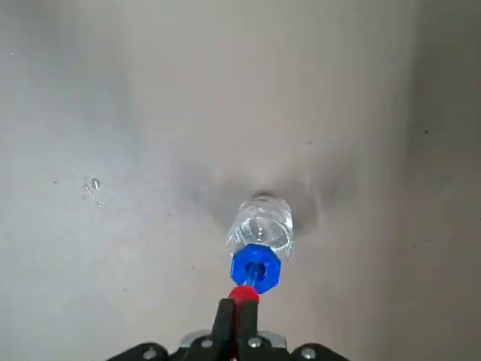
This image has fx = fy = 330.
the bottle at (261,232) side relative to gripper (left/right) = Right.
